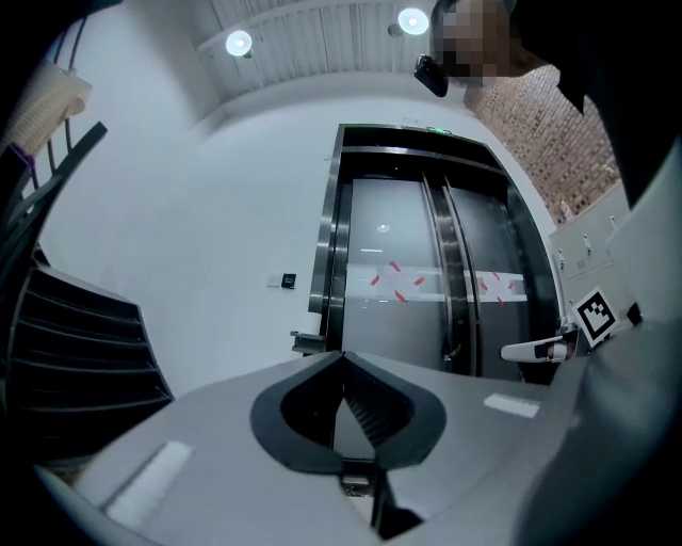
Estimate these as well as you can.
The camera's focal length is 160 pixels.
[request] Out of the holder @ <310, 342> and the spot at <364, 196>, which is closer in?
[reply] the holder @ <310, 342>
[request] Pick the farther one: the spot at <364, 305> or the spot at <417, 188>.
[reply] the spot at <417, 188>
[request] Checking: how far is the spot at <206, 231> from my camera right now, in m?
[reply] 1.165 m
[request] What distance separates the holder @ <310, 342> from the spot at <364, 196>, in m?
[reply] 1.234 m
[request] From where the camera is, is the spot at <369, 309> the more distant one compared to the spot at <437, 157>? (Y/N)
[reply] N
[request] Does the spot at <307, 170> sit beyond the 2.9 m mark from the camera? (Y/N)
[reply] N
